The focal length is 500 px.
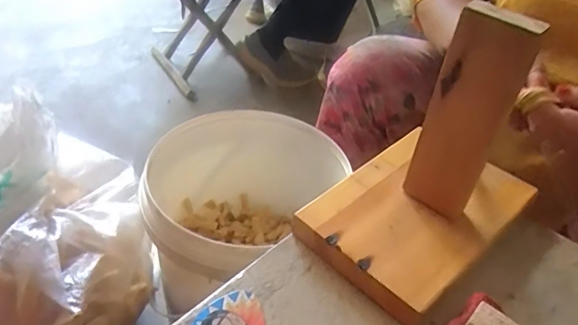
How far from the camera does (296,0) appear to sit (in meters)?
1.428

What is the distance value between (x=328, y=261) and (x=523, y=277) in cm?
17.4

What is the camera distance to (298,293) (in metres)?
0.425

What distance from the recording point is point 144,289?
0.669 meters

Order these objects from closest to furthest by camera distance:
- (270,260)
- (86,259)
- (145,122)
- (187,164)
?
(270,260) → (86,259) → (187,164) → (145,122)

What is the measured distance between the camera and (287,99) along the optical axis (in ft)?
4.814

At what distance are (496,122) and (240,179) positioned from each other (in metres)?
0.510

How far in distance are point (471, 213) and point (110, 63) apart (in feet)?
4.467

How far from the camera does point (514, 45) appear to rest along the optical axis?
0.368 meters

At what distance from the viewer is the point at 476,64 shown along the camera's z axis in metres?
0.391

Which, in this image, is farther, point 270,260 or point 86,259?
point 86,259

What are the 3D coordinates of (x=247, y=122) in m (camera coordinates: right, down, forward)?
(-0.065, -0.062, 0.777)

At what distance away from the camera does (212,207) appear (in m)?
0.842

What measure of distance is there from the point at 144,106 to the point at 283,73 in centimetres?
41.5

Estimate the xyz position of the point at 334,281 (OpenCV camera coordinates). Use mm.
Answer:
(39, 103, 440)

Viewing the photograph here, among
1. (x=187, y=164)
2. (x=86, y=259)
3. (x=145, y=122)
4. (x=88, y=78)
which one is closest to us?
(x=86, y=259)

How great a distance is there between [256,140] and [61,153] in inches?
11.60

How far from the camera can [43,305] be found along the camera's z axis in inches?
21.11

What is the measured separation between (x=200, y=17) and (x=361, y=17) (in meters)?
0.513

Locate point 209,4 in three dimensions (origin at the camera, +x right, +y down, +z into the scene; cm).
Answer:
(-24.6, -49.1, 153.5)

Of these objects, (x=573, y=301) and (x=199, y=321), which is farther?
(x=573, y=301)

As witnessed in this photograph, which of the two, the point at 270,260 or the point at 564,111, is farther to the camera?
the point at 564,111

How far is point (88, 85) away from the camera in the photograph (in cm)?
142.0
